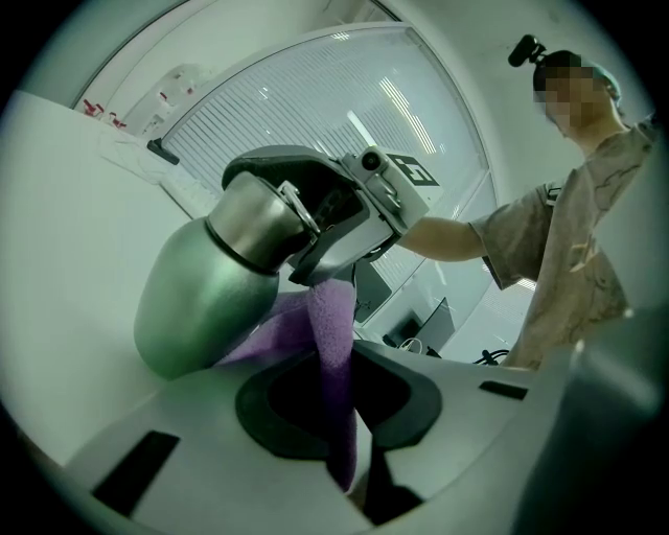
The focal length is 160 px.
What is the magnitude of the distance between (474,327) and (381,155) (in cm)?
210.7

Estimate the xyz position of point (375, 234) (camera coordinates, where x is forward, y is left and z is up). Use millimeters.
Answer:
(110, -30, 22)

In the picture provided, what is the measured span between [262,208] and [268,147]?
7.1cm

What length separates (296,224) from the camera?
72mm

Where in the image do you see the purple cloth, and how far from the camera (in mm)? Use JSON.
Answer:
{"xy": [332, 335], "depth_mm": 87}

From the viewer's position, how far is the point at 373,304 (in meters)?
0.777

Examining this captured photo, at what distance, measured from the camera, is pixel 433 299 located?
103.9 centimetres

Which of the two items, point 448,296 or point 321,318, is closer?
point 321,318

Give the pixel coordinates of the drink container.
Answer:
(192,297)

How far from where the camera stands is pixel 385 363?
0.064 meters

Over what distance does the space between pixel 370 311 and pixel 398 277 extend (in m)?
0.243

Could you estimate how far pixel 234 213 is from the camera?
2.58 inches

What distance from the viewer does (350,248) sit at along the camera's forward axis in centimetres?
8.7

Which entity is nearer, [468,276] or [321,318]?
[321,318]

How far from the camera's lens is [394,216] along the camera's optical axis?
5.45 inches

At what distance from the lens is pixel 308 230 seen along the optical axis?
0.256 feet

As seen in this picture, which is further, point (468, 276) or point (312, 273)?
point (468, 276)

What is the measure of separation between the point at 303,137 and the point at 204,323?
0.665 meters

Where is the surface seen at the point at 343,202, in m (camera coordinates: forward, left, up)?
(0.141, -0.009, 0.059)
